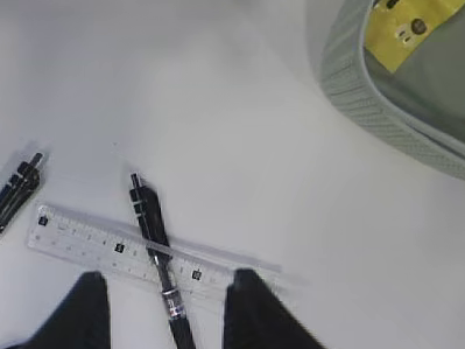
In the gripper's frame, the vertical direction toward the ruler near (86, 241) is down.
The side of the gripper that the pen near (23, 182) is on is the left.
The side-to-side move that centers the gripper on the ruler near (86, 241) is 4.5 cm to the left.
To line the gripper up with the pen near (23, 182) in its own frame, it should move 8.1 cm to the left and 7.8 cm down.
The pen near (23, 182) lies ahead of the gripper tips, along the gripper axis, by 21.1 cm.
